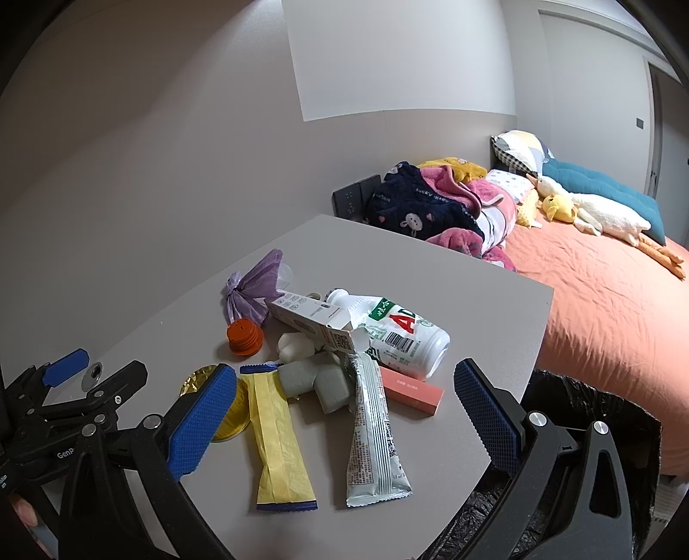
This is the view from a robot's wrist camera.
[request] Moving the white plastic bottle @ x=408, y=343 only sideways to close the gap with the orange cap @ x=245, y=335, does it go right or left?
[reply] left
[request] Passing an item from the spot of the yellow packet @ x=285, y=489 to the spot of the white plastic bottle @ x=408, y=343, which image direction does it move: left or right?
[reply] right
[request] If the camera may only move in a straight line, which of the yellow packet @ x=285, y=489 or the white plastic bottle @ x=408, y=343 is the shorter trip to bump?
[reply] the yellow packet
